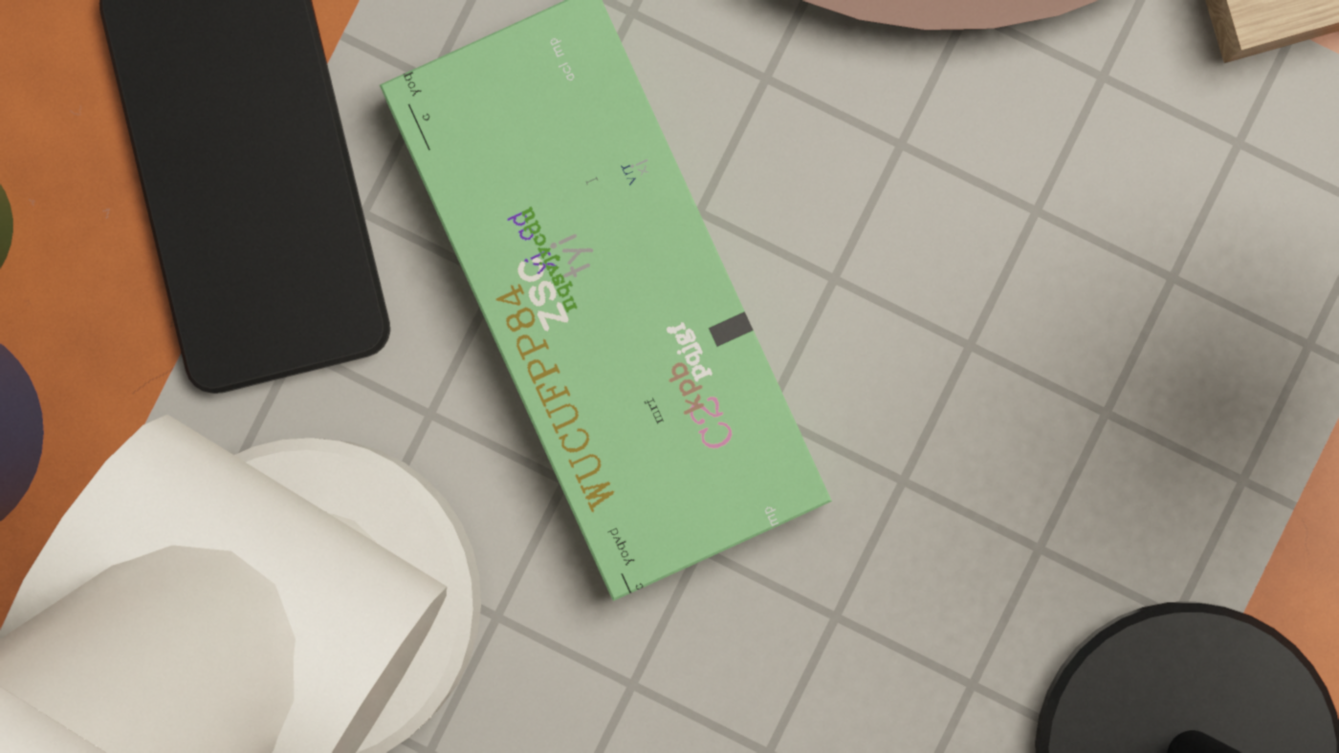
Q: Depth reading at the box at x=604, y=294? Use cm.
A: approx. 74.7cm
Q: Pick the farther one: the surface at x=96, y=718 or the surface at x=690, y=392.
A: the surface at x=690, y=392
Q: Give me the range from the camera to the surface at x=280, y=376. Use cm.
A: approx. 76.4cm
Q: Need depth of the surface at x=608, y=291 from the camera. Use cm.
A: approx. 74.7cm
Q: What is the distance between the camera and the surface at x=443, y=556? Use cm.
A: approx. 73.2cm
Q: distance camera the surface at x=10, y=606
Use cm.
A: approx. 76.9cm
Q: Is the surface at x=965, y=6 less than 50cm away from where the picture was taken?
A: no
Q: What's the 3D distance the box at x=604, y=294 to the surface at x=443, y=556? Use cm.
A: approx. 10.1cm
